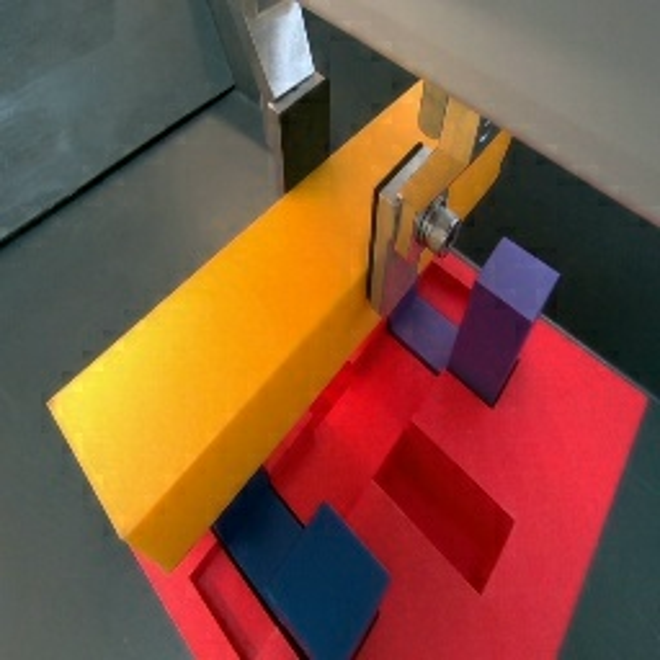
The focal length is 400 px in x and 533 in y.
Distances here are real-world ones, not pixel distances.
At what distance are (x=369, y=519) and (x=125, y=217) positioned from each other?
1.019 feet

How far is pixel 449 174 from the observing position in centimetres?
10.5

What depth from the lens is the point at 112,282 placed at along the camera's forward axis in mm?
337

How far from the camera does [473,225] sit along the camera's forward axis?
33.1 cm

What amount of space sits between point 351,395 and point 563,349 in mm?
129

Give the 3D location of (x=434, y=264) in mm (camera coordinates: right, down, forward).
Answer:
(76, -34, 275)

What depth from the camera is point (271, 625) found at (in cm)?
18.3

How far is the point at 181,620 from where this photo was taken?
175mm

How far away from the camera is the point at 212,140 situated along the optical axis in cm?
42.7

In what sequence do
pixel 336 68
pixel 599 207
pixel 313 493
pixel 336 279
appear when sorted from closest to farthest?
pixel 336 279 < pixel 313 493 < pixel 599 207 < pixel 336 68

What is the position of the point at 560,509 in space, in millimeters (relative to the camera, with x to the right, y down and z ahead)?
(117, 66, 196)

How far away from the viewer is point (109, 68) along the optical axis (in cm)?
40.1

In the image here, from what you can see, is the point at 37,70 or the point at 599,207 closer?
the point at 599,207

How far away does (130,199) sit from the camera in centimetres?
38.4

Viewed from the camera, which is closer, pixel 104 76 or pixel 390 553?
pixel 390 553

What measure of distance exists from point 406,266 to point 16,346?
320 millimetres

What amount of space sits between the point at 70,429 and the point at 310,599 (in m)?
0.080

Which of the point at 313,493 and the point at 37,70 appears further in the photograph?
the point at 37,70

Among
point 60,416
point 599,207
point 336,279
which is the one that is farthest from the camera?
point 599,207

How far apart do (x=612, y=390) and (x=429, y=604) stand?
0.142 m

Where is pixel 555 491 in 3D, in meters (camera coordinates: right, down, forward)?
(0.117, 0.061, 0.201)

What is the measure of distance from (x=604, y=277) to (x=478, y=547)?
6.64 inches

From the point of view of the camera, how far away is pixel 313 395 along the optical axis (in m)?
0.136
